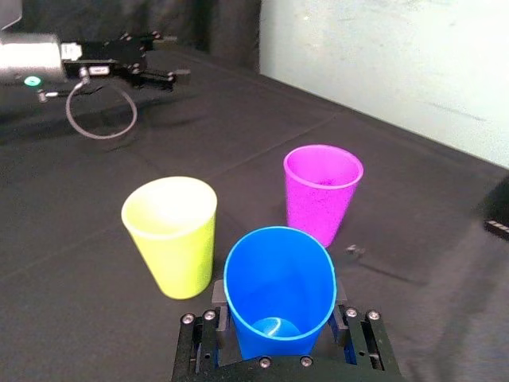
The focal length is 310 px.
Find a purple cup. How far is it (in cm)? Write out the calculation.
Pixel: (322, 192)
Edge pixels: (285, 175), (349, 204)
Size in the image = sqrt((349 - 285)**2 + (204 - 175)**2) = 70 px
True size ~ 5.7 cm
Distance from the camera = focal length * true size / size in the image = 310 * 5.7 / 70 = 25.2 cm
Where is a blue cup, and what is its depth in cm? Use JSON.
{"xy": [278, 290], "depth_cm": 19.4}
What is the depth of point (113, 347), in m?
0.219
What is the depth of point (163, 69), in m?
0.694
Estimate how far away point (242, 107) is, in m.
0.542
